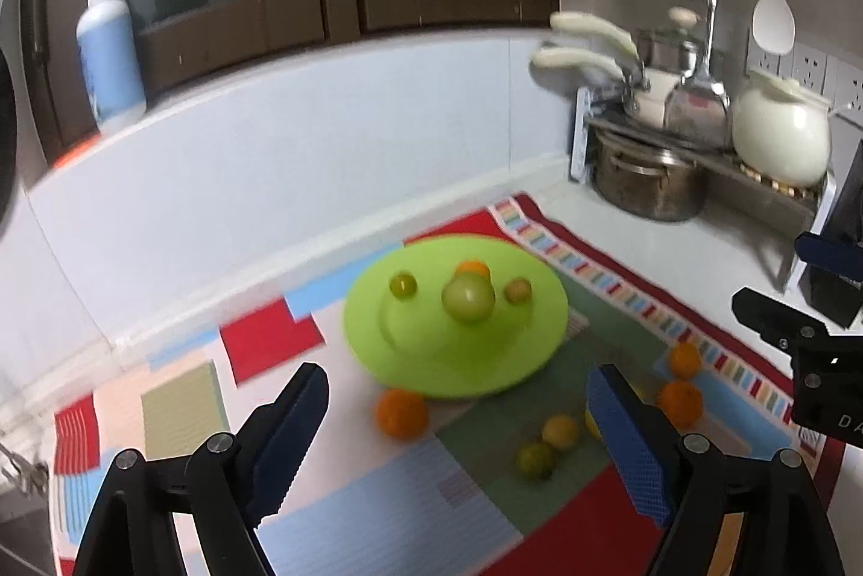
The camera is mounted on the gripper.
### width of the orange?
The true width of the orange is 1.6 inches.

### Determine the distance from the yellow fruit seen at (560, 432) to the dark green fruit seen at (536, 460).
The distance of the yellow fruit seen at (560, 432) from the dark green fruit seen at (536, 460) is about 1.1 inches.

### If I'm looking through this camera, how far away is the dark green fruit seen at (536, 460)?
The range from the camera to the dark green fruit seen at (536, 460) is 8.9 inches.

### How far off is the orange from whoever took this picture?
The depth at the orange is 9.9 inches.

